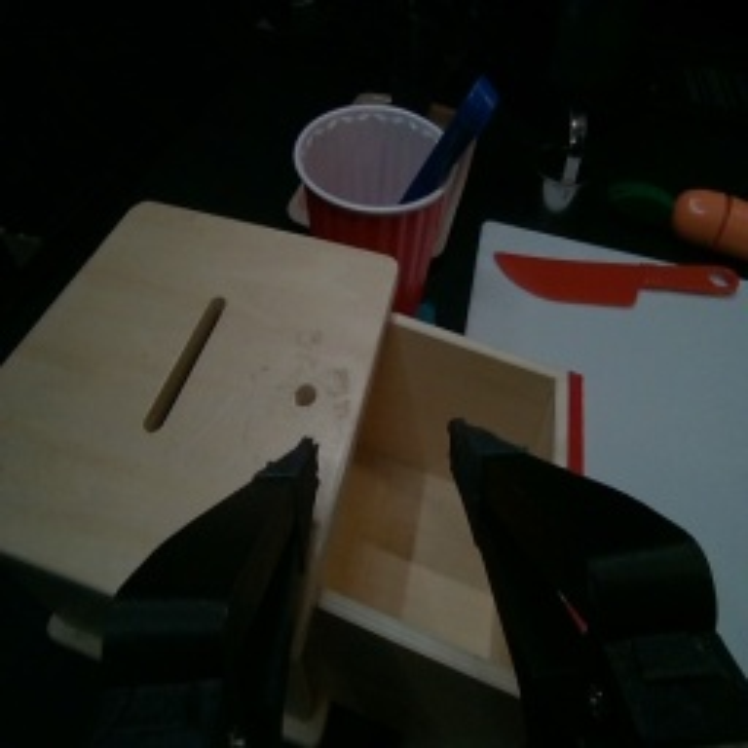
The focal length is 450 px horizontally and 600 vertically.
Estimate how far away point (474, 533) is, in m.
0.13
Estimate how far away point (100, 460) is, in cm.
15.4
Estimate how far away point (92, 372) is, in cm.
17.3
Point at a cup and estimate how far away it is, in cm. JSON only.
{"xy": [357, 165], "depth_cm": 29.9}
